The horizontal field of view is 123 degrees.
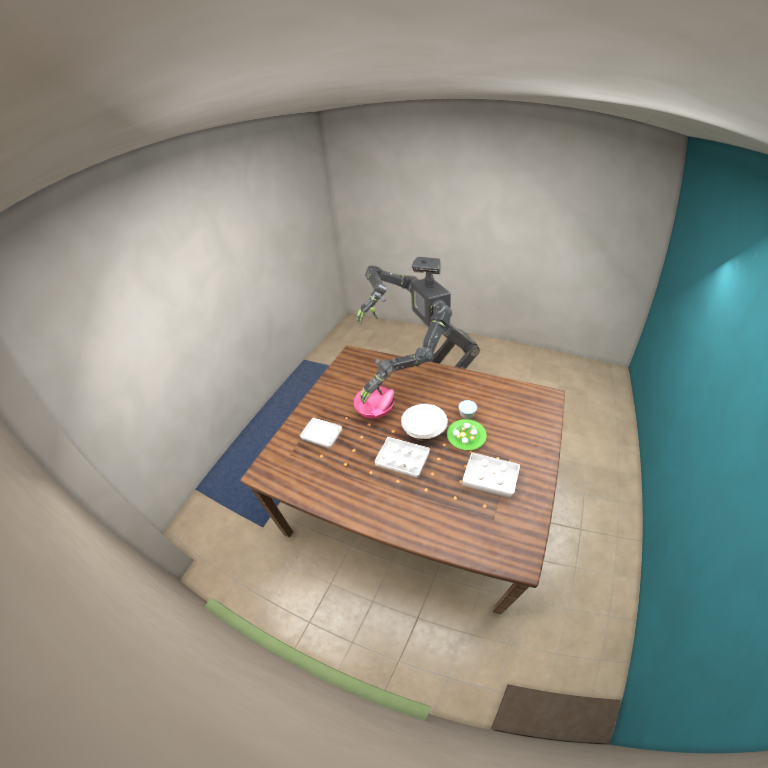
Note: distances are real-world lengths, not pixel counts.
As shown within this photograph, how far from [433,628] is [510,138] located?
12.083 feet

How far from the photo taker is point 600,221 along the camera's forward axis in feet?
8.334

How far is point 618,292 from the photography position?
9.406 feet

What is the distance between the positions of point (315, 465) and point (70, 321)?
5.405 feet

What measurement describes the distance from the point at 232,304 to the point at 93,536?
2161 millimetres

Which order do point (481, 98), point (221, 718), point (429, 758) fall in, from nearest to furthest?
point (221, 718) → point (429, 758) → point (481, 98)

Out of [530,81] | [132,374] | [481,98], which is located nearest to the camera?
[530,81]

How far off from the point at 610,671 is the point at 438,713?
1061 millimetres

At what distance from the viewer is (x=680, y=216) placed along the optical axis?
2.033 meters

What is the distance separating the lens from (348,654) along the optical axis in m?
1.680

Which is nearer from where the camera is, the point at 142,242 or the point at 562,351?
the point at 142,242

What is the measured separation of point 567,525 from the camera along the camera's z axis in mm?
2157

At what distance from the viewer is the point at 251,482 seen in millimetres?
1805

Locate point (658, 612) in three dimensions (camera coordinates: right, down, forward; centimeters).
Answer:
(159.0, 132.4, 133.6)

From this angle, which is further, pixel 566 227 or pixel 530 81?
pixel 566 227

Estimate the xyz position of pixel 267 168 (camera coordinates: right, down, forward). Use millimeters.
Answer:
(-988, -1828, 2549)

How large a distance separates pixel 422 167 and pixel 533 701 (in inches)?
163.21

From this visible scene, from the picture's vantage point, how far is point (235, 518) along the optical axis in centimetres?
242.6

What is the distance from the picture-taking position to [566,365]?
340.4cm

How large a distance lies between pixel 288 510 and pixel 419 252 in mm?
2755

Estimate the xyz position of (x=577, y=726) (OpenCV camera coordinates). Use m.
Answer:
(1.084, 1.918, 1.125)

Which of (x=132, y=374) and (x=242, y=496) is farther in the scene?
(x=242, y=496)

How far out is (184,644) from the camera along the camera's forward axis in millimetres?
496
